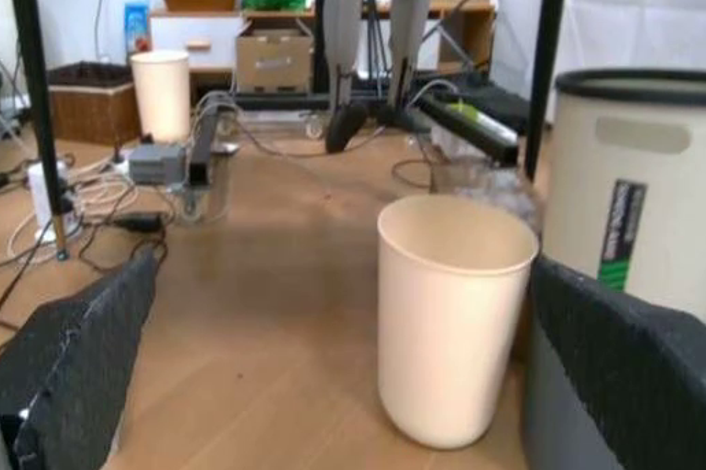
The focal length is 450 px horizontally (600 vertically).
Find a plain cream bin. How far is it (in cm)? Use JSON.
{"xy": [439, 336], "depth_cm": 60.9}
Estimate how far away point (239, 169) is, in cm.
171.3
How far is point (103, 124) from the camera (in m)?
1.915
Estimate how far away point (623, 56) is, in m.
1.587
